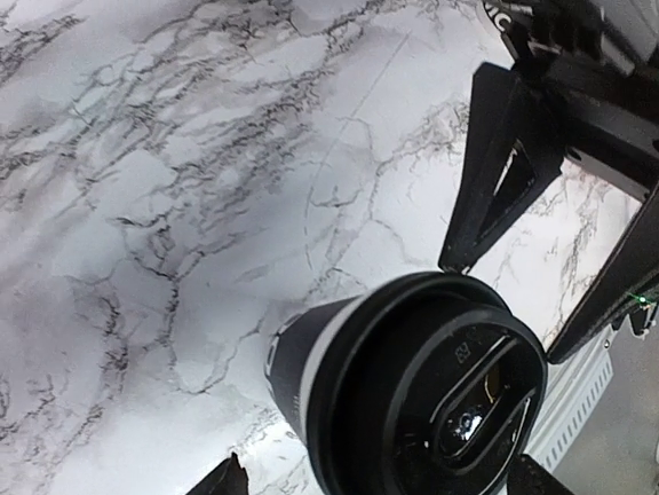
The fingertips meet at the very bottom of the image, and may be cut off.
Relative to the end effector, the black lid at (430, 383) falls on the right.
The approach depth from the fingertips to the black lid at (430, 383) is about 0.019 metres.
